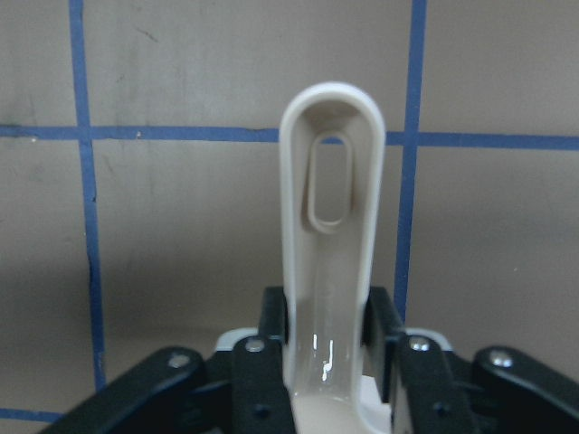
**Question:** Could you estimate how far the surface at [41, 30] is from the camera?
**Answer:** It's roughly 29.7 cm from the lens.

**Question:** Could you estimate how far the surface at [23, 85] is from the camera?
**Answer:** It's roughly 30.3 cm from the lens.

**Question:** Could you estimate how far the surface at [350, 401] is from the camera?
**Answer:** It's roughly 16.1 cm from the lens.

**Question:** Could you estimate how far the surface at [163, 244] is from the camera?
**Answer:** It's roughly 31.5 cm from the lens.

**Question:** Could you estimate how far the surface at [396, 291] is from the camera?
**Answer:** It's roughly 30.7 cm from the lens.

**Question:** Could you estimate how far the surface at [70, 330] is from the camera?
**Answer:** It's roughly 33.1 cm from the lens.

